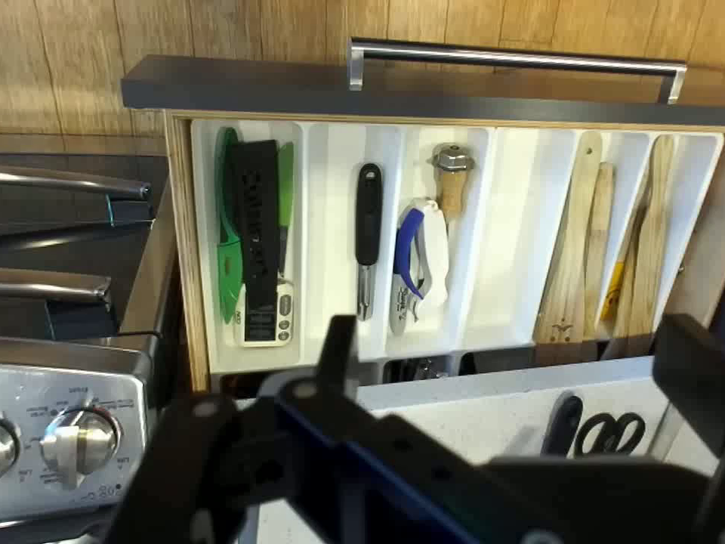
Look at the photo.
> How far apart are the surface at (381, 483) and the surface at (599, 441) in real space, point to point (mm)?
702 millimetres.
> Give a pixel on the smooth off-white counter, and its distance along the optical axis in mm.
(475, 424), 637 millimetres
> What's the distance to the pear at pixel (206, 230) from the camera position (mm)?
I can't find the pear in this picture.
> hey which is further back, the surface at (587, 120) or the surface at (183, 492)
The surface at (587, 120).
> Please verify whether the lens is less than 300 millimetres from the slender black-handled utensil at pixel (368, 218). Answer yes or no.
No.
